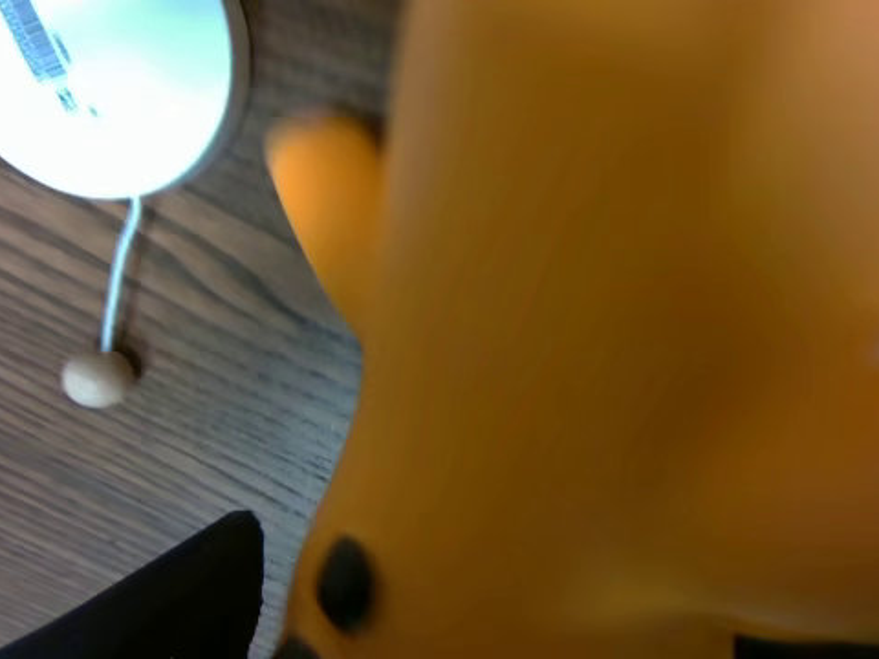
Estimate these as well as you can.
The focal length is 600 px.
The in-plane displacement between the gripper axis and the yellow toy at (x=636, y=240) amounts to 25 millimeters right and 42 millimeters up.
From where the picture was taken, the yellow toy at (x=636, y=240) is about 100 millimeters away.
